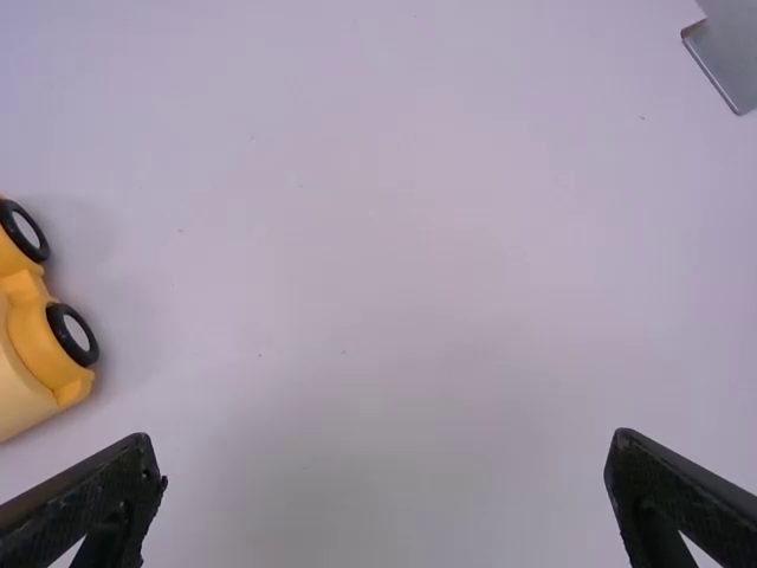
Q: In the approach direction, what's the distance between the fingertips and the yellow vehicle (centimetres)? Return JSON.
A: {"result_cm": 6.4}
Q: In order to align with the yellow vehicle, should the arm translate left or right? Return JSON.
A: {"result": "left"}
